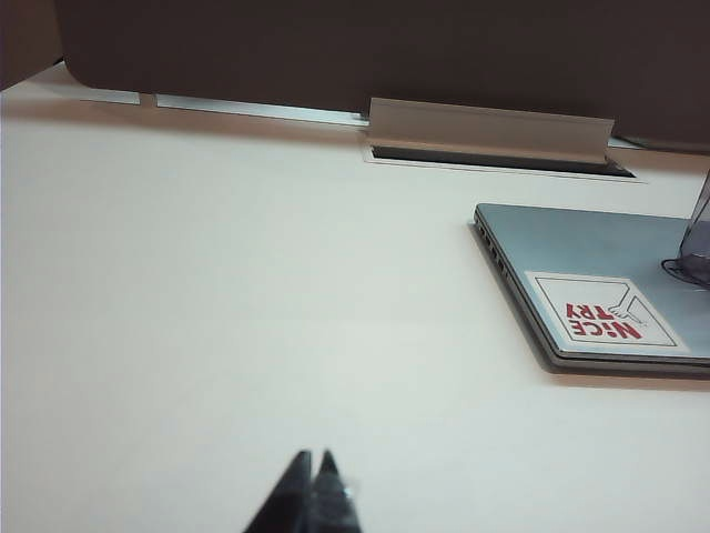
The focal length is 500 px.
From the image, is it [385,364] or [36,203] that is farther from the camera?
[36,203]

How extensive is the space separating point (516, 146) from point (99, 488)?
691 mm

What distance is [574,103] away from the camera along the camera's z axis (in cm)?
76.2

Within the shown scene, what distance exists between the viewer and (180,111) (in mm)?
732

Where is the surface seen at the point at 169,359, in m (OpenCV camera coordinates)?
(-0.121, 0.056, 0.312)

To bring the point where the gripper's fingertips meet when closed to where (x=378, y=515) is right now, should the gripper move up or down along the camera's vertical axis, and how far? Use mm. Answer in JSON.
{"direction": "down", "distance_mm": 80}

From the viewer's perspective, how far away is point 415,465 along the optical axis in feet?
0.88

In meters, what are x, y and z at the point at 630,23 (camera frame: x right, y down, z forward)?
(0.368, -0.337, 0.698)

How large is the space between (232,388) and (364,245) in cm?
20.0

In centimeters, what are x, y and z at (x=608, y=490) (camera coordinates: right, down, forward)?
(12.9, 11.8, 26.8)

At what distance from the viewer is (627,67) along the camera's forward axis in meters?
0.73

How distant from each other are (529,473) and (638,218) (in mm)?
367

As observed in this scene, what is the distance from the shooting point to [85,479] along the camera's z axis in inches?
9.47

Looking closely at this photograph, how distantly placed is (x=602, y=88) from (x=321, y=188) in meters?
0.48

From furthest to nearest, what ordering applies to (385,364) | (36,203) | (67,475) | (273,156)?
(273,156), (36,203), (385,364), (67,475)

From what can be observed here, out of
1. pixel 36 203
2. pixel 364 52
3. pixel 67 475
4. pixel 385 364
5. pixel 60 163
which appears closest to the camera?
pixel 67 475

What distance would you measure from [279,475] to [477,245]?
0.30m

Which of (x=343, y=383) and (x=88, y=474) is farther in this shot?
(x=343, y=383)

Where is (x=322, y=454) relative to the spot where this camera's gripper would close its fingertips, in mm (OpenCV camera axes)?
(-13, 61, 172)

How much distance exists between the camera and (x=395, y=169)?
635 mm

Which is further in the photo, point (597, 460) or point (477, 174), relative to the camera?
point (477, 174)

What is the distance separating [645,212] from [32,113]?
777mm

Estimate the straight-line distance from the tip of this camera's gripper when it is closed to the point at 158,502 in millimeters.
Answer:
179

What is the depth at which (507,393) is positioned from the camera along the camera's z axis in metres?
0.32

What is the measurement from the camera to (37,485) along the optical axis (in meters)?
0.23

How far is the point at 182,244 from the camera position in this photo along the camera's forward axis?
426mm

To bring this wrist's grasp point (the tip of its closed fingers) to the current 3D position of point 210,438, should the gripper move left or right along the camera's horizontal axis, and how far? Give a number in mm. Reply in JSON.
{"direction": "left", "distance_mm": 72}
